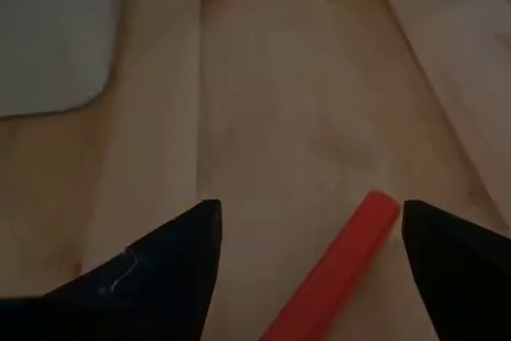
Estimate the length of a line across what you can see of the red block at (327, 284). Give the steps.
Real size ≈ 1.7 cm
Opposite edges: (310, 271), (349, 300)
Apparent size = √((349 − 310)² + (300 − 271)²) = 49 px
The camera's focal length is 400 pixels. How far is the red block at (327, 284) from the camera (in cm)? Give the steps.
Depth = focal length × real size ÷ apparent size = 400 × 1.7 ÷ 49 = 13.9 cm
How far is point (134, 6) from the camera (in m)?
0.281
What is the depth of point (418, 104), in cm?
22.8
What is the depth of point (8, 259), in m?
0.162
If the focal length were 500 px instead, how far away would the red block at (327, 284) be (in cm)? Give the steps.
Depth = focal length × real size ÷ apparent size = 500 × 1.7 ÷ 49 = 17.3 cm
